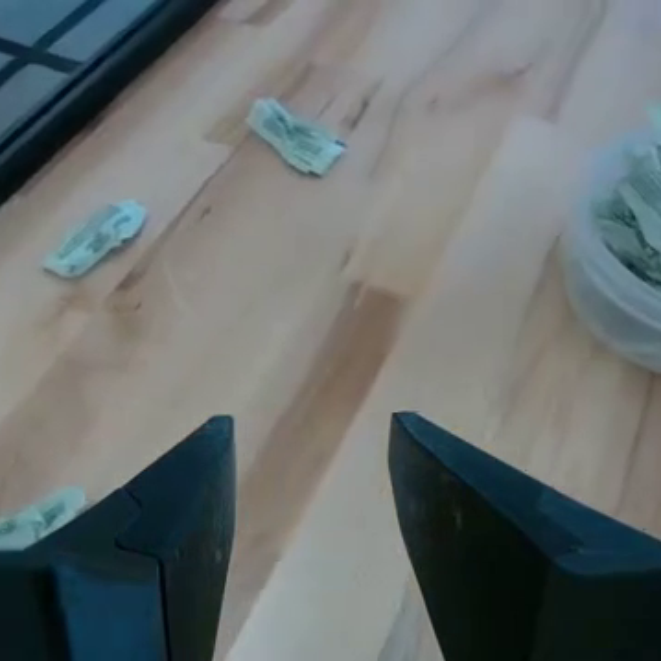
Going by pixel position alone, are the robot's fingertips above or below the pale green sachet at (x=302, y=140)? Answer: Below.
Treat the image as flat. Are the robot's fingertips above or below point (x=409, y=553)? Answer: Above.
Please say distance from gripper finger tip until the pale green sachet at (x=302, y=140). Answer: 25.3 cm.
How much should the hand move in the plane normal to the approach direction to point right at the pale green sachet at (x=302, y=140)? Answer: Right: 1.0 cm, up: 4.5 cm.
